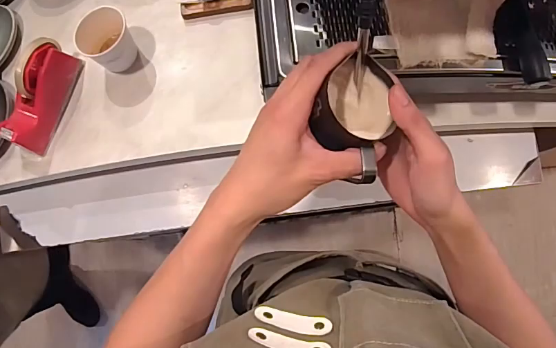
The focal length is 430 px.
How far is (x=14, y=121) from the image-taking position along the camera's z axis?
0.535 m

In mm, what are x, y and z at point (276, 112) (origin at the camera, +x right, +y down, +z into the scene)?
(-1, -48, 327)

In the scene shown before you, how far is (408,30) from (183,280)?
37.2 centimetres

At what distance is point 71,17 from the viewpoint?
0.642 metres

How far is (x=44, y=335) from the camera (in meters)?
1.371

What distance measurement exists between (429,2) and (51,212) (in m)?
0.664

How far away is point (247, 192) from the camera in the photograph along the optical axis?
334 mm

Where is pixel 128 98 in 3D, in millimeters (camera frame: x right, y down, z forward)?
(-225, -117, 610)

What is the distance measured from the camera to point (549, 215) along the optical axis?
58.00 inches

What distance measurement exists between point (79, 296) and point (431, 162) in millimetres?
1524

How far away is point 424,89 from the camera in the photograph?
0.587 m

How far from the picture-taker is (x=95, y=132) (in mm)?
604

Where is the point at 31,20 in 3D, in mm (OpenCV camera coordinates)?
(-440, -288, 637)

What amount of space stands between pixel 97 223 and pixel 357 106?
497mm

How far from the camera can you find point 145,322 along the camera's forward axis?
0.357 meters

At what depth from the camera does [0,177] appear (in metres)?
0.596
